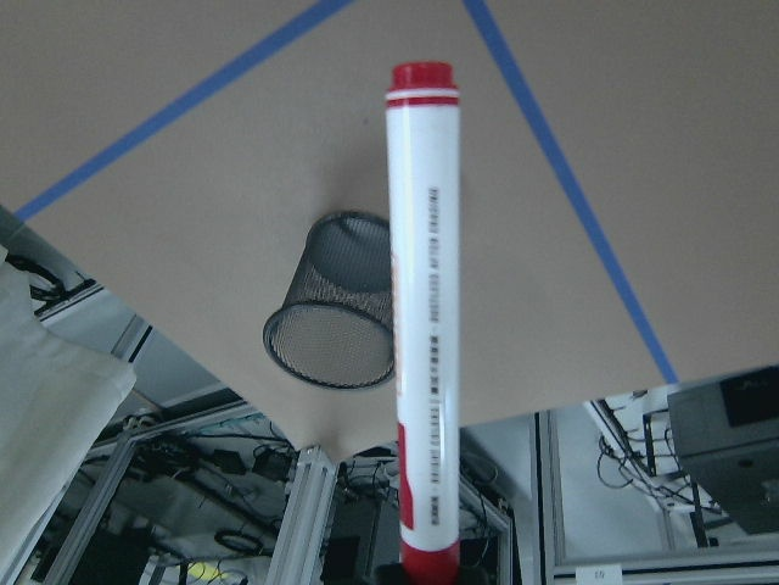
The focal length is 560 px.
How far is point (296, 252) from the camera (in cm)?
44.9
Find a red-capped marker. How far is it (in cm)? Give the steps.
Location: (424, 316)
Opposite edges: (393, 322), (459, 322)
Apparent size = 459 - 393 = 66 px
Real size ≈ 1.4 cm
Depth = focal length × real size / apparent size = 560 × 1.4 / 66 = 11.9 cm
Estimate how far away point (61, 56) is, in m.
0.356
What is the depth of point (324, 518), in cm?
62.7
